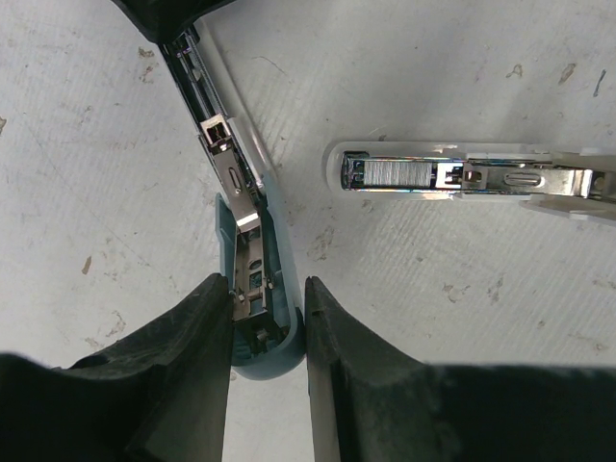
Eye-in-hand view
[request] depth of pixel [240, 143]
(Unit: m) Just the number.
[reply] 0.204
[request] depth of pixel [204, 397]
(Unit: m) Just the number.
[reply] 0.085
[request] depth of pixel [89, 240]
(Unit: m) Just the number.
[reply] 0.238
[request] depth of pixel [95, 96]
(Unit: m) Just the number.
[reply] 0.219
